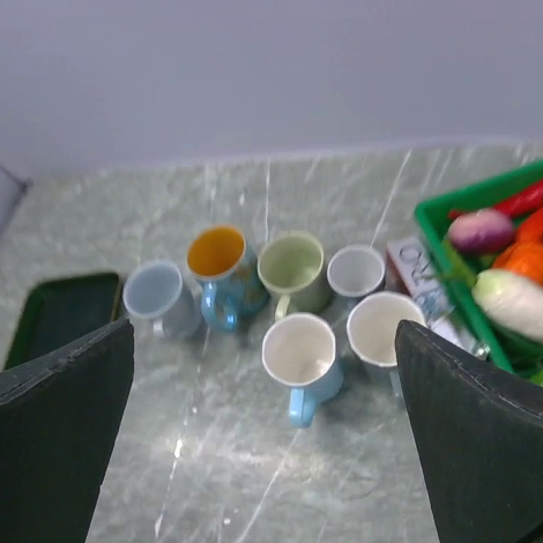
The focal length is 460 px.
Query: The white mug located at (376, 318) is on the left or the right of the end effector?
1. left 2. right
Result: 2
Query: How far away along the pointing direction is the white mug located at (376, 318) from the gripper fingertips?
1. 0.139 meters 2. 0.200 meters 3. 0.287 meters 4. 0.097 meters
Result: 2
